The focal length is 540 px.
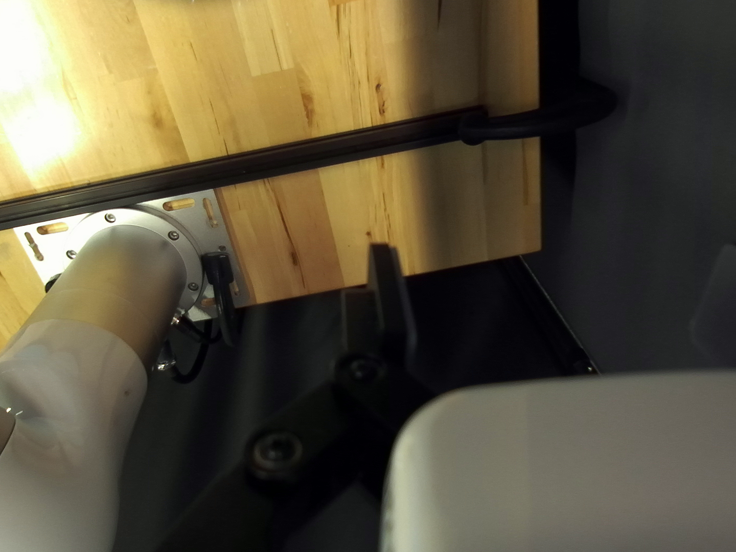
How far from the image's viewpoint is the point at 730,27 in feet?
1.232

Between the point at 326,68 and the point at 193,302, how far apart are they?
24.9cm

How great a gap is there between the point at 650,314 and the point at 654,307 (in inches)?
0.52

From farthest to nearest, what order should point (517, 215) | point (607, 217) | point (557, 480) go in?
point (607, 217) → point (517, 215) → point (557, 480)

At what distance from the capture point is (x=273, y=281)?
0.520m

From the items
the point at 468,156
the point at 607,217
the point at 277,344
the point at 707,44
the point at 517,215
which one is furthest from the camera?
the point at 277,344

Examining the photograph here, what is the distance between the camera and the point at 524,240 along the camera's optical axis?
524 millimetres

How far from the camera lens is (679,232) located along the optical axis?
47.0cm

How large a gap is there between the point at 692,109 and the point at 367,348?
41.8 cm

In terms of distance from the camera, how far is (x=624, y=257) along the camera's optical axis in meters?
0.557

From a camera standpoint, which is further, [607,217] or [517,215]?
[607,217]

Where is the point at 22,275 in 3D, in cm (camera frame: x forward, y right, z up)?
(49.3, -32.8, 0.1)

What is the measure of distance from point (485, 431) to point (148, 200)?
1.474ft

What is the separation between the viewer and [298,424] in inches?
3.83

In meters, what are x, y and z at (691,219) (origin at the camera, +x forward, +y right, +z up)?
(0.452, 0.256, 0.045)

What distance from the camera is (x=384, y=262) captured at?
0.428 feet

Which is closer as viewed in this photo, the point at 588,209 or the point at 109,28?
the point at 109,28

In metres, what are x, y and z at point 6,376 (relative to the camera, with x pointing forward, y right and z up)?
(0.314, -0.219, -0.061)

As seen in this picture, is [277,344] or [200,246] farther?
[277,344]

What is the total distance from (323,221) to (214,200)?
9.9cm

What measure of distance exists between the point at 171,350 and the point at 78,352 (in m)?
0.207

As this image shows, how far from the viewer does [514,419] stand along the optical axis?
0.246ft

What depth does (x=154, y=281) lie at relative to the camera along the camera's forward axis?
41.1cm
